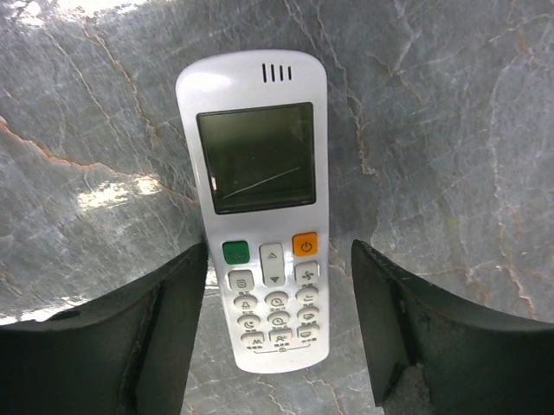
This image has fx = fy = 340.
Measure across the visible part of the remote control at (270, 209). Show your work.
Real size ~ 4.6 cm
Edge pixels: (204, 223), (327, 198)
Apparent size = sqrt((327 - 204)**2 + (223 - 198)**2) = 126 px
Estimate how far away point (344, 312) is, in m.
0.183
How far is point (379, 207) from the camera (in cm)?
15.3
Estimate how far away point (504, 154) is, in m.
0.148
